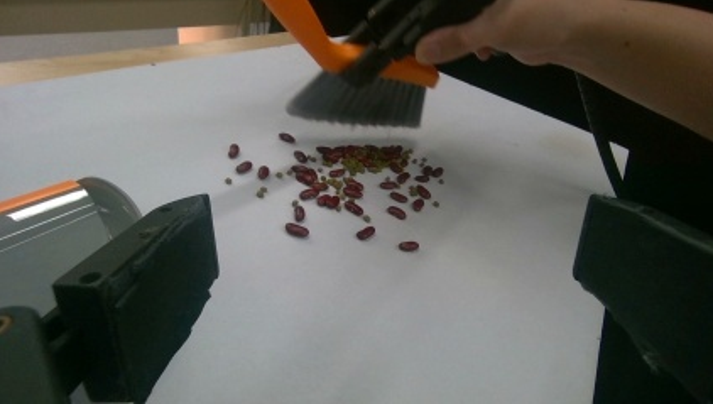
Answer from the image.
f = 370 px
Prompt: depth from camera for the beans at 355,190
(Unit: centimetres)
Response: 30.4

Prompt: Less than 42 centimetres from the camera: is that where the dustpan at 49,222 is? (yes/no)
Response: Yes

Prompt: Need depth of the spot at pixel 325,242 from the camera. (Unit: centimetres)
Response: 25.3

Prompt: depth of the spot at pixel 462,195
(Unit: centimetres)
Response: 33.8

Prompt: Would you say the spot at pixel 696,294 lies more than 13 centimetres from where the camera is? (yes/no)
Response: No

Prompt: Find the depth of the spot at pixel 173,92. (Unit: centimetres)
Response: 38.1

